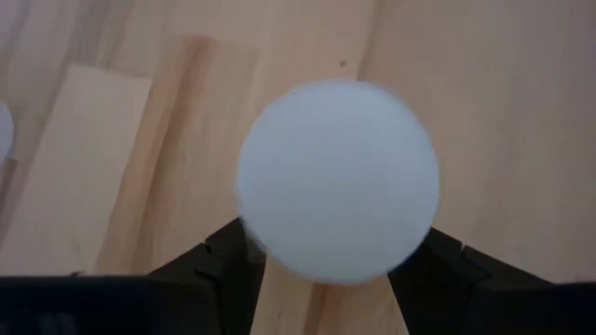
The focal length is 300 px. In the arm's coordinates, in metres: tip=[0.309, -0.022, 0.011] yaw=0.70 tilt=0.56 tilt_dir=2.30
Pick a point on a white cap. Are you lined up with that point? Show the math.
White cap: at (338, 180)
Where the gripper would land: (328, 223)
Error right in the image ≈ 0.000 m
Error up in the image ≈ 0.008 m
Image right, in the arm's axes = (cos(yaw), sin(yaw)) = (cos(0.70), sin(0.70)) = (0.765, 0.644)
Image up, in the arm's axes = (-sin(yaw), cos(yaw)) = (-0.644, 0.765)
Move = error right * image right + error up * image up = 0.000 * (0.765, 0.644) + 0.008 * (-0.644, 0.765) = (-0.005, 0.006) m
Target = tip + move = (0.309, -0.022) + (-0.005, 0.006) = (0.304, -0.016) m
Distance to move = sqrt((-0.005)^2 + 0.006^2) = 0.008 m
Lined up (within 0.02 m)? 0.008 < 0.02, so yes
